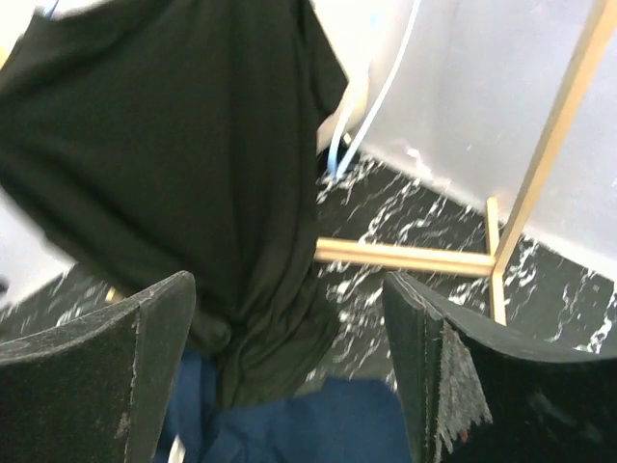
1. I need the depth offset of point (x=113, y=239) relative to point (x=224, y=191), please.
-5.5 in.
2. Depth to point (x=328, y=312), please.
21.9 in.
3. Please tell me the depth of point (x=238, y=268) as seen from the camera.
19.6 in.
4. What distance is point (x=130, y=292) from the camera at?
11.9 in.
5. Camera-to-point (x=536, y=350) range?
2.7 in.
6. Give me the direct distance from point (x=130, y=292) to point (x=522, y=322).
19.0 in.
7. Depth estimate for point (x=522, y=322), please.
19.9 in.
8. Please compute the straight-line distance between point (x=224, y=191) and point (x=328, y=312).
9.6 in.
